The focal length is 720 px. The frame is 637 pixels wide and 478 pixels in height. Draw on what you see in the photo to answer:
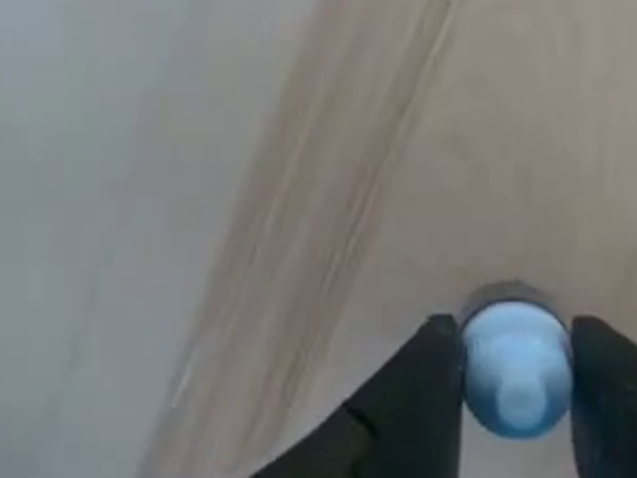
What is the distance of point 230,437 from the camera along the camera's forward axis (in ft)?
0.46

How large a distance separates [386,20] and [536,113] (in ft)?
0.10

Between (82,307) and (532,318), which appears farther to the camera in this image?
(82,307)

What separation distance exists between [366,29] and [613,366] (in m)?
0.08

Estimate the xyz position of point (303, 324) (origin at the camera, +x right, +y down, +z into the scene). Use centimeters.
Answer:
(-0.2, 1.6, 13.6)

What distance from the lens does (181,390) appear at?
0.469ft

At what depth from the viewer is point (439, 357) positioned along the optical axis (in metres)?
0.09

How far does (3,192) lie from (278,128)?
0.06 metres

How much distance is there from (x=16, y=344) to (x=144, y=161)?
1.74 inches

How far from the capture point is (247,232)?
0.14 meters

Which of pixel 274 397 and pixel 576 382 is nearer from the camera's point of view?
pixel 576 382

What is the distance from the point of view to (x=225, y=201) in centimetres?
13.9

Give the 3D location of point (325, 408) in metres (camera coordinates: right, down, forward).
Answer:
(0.002, 0.032, 0.136)

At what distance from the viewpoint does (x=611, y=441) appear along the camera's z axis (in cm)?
8.1

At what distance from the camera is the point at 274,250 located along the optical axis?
0.450ft

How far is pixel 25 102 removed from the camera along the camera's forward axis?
5.87 inches

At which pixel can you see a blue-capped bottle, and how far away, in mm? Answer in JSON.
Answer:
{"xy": [514, 379], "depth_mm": 93}

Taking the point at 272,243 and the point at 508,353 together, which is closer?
the point at 508,353
